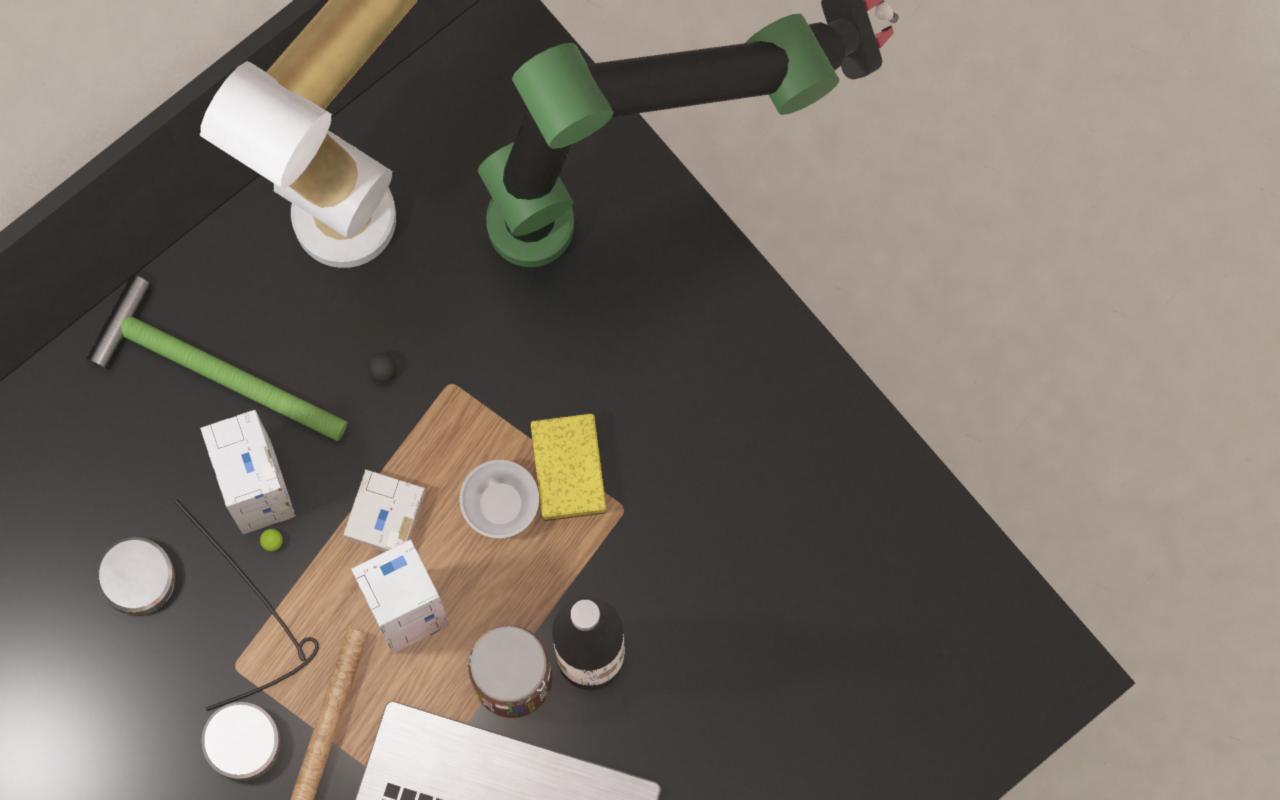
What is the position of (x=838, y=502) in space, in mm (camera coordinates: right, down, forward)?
(224, 116, 4393)

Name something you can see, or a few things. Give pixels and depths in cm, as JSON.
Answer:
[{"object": "box", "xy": [248, 472], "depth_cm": 423.1}, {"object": "bowl", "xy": [499, 499], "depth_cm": 439.2}]

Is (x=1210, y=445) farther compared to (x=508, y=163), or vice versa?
(x=1210, y=445)

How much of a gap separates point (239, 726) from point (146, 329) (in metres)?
0.469

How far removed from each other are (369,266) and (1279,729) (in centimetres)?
147.6

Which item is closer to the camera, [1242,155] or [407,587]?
[407,587]

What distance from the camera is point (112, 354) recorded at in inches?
173.90

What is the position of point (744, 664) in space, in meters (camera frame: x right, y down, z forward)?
(0.117, 0.296, 4.354)

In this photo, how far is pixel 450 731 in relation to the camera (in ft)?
14.202

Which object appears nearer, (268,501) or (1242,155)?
(268,501)

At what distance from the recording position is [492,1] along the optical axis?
14.837ft

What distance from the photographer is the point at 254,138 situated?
387.5 cm

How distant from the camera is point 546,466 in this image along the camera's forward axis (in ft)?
14.358

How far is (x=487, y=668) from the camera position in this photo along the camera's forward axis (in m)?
4.234

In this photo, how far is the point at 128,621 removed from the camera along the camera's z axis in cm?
437.1

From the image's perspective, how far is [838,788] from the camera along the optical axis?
14.186 feet

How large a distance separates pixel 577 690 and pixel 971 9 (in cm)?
143.9

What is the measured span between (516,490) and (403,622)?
25.7cm
